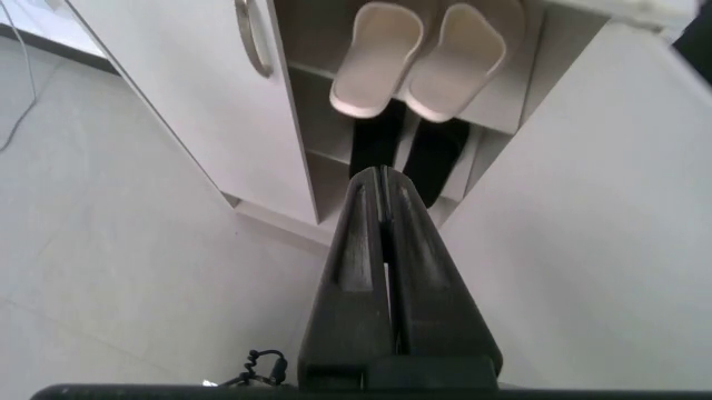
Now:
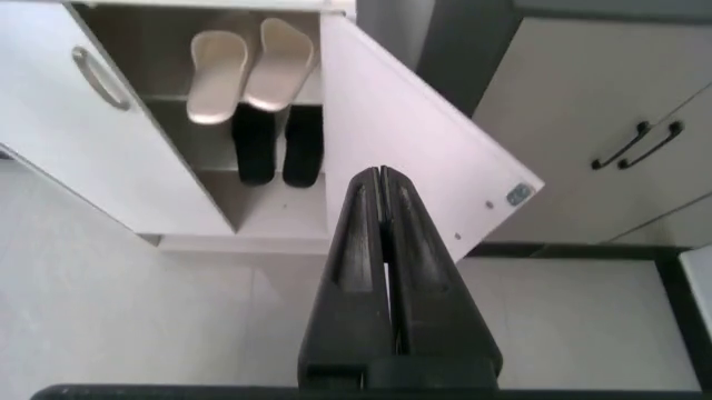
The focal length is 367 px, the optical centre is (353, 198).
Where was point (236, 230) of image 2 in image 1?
[320, 220]
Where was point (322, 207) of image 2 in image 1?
hidden
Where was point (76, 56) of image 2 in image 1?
[239, 1]
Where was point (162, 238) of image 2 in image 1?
[241, 202]
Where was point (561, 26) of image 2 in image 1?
out of view
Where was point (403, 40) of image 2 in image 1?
hidden
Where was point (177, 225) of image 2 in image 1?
[264, 199]
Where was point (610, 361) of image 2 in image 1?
out of view
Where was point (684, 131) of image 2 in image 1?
out of view
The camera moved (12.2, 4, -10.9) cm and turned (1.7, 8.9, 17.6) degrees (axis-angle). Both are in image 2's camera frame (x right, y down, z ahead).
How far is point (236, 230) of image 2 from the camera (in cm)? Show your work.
Match in image 1: (320, 220)
Lens distortion: small
Corrected for the turn = (320, 220) rotated by (-1.7, -8.9, -17.6) degrees = (272, 250)
Parallax in x = 272 - 236 = 36 px
Pixels from centre = 272 - 353 = -81 px
Depth = (focal length * move right - pixels from centre * move ahead) / parallax = (367 * 12.2 - (-81) * (-10.9)) / 36 = (4477.4 - 882.9) / 36 = 3594.5 / 36 = 99.8 cm
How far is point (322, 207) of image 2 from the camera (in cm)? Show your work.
Match in image 1: hidden, so can't triangulate
Depth ~ 103.9 cm
